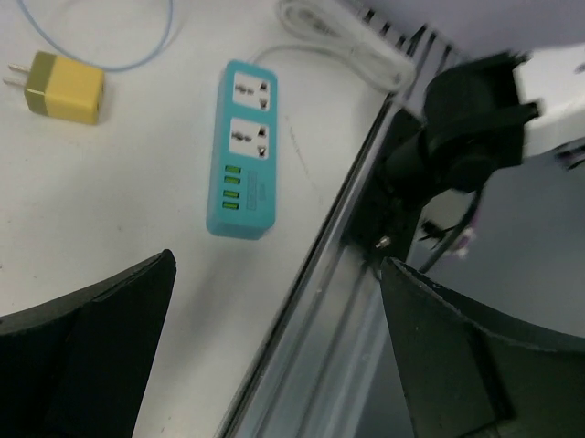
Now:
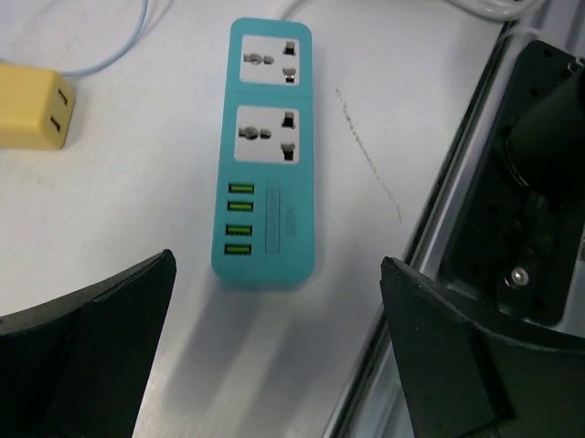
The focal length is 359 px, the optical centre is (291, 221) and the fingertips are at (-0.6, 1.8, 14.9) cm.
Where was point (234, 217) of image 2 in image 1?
[228, 186]
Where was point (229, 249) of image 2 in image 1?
[225, 205]
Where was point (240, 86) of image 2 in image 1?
[233, 104]
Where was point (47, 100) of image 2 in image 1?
[98, 91]
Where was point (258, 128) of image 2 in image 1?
[243, 133]
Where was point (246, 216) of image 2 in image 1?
[236, 186]
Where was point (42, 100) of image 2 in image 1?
[95, 90]
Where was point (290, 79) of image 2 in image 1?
[263, 106]
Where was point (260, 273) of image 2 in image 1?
[243, 221]
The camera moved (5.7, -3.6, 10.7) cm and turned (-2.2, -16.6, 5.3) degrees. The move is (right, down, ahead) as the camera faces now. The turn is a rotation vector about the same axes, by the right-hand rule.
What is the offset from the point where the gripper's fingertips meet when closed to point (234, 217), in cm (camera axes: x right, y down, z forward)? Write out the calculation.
Same point in image 1: (228, 186)
Lens distortion: small
With the camera's turn undone = (228, 186) rotated by (2.2, 16.6, -5.3) degrees = (329, 173)
Shift in x = 329 - 234 = 95 px
Pixels from centre = 329 - 291 = 38 px
Depth = (focal length * move right - pixels from centre * move ahead) / shift = (359 * 5.7 - 38 * 10.7) / 95 = (2046.3 - 406.6) / 95 = 1639.7 / 95 = 17.3 cm
Right of the camera = (x - centre x) * depth / focal length = (234 - 291) * 17.3 / 359 = -2.7 cm
Down from the camera = (y - centre y) * depth / focal length = (217 - 221) * 17.3 / 359 = -0.2 cm
Offset = (right, down, depth) - fingertips = (-2.7, -0.2, 17.3) - (-0.6, 1.8, 14.9) = (-2.1, -2.0, 2.4) cm
Would closing now pinch that exact spot? no
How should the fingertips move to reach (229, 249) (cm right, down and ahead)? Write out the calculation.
Same point in image 1: (225, 205)
Lens distortion: small
With the camera's turn undone = (225, 205) rotated by (2.2, 16.6, -5.3) degrees = (328, 193)
Shift in x = 328 - 229 = 99 px
Pixels from centre = 328 - 291 = 37 px
Depth = (focal length * move right - pixels from centre * move ahead) / shift = (359 * 5.7 - 37 * 10.7) / 99 = (2046.3 - 395.9) / 99 = 1650.4 / 99 = 16.7 cm
Right of the camera = (x - centre x) * depth / focal length = (229 - 291) * 16.7 / 359 = -2.9 cm
Down from the camera = (y - centre y) * depth / focal length = (249 - 221) * 16.7 / 359 = 1.3 cm
Offset = (right, down, depth) - fingertips = (-2.9, 1.3, 16.7) - (-0.6, 1.8, 14.9) = (-2.3, -0.5, 1.8) cm
Would closing now pinch that exact spot? maybe
